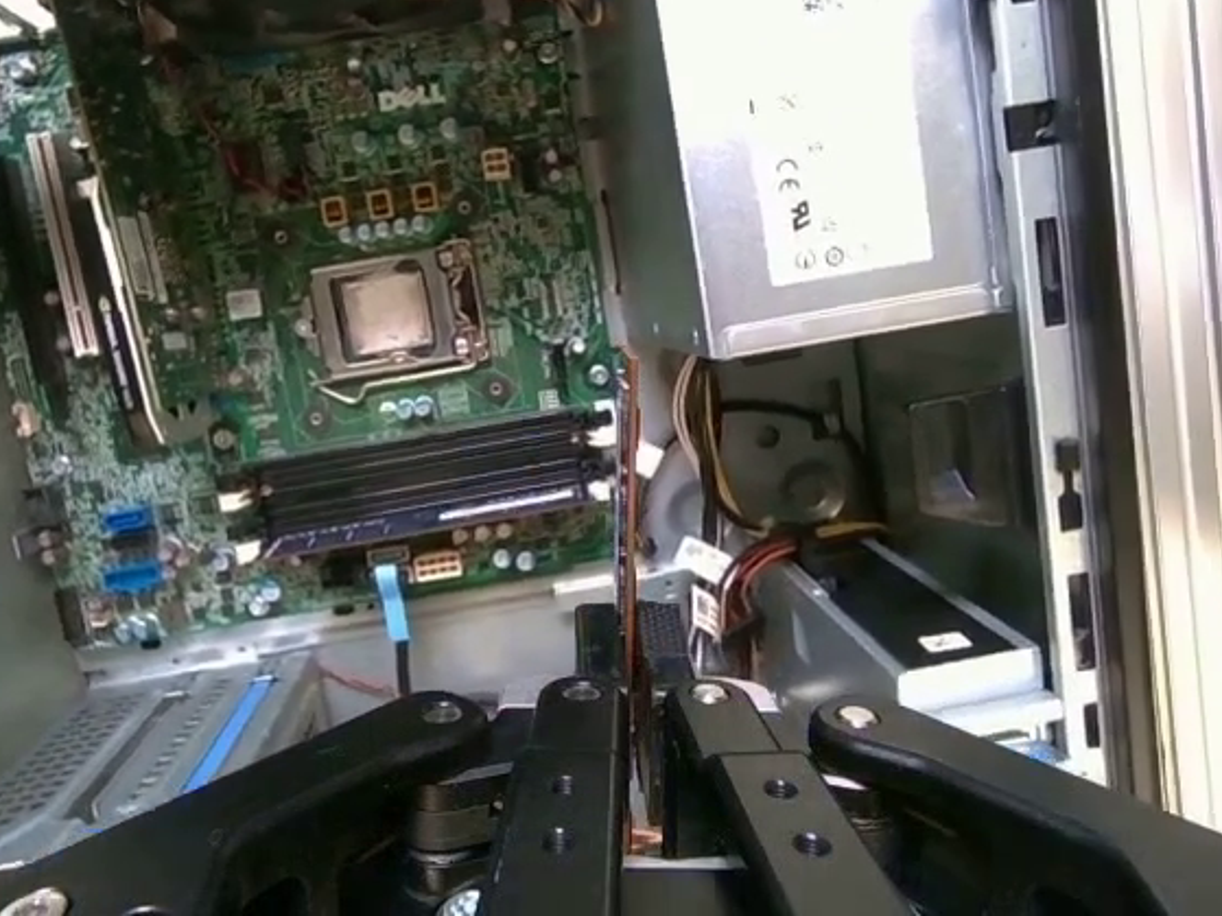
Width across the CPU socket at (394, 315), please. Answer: 1.9 inches
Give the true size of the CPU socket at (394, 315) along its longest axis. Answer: 2.7 inches
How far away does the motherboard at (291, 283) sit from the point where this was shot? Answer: 13.8 inches
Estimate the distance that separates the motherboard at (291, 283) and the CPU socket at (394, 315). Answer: 1.8 inches
